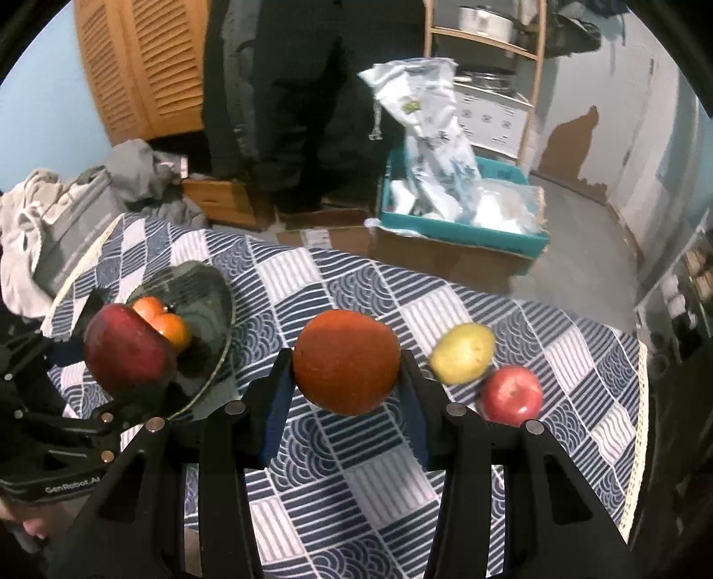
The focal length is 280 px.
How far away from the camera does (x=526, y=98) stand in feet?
1.537

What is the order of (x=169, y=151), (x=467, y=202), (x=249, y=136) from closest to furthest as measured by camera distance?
1. (x=467, y=202)
2. (x=249, y=136)
3. (x=169, y=151)

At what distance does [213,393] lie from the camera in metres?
0.275

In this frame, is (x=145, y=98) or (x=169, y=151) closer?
(x=145, y=98)

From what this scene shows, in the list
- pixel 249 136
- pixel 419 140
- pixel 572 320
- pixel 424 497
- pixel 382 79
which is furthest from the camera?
pixel 249 136

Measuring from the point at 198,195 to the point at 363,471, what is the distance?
3.331 ft

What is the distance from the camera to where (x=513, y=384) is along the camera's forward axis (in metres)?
0.229

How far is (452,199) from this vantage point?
504 mm

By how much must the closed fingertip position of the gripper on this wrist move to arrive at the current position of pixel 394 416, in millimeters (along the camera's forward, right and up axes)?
(142, 52, -102)

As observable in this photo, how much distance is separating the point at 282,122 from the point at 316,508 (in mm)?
620

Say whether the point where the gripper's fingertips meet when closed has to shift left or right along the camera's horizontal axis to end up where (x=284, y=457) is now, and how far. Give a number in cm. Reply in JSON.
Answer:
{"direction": "left", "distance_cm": 6.2}

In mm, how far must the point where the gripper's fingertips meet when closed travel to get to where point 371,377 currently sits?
37

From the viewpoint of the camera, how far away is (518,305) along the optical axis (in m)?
0.310

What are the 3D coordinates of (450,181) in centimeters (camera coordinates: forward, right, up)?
(48.0, 20.6, 20.9)

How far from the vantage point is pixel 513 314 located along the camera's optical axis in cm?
30.7

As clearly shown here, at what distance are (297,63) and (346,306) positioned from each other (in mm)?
450

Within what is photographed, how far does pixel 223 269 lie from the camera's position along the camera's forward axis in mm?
389

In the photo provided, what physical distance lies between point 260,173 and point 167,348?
52.3 cm

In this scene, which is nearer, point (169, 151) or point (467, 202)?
point (467, 202)

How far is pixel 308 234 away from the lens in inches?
29.10

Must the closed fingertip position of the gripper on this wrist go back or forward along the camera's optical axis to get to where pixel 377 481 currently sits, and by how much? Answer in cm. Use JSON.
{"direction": "forward", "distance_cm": 10.0}

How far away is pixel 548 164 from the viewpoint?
1141mm

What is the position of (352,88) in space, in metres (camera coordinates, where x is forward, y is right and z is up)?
(0.450, 0.016, 0.404)

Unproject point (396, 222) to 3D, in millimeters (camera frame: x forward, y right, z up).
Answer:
(483, 93, 118)

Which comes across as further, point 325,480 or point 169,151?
point 169,151

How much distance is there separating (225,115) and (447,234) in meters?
0.563

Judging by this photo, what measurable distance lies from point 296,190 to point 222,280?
54.8 centimetres
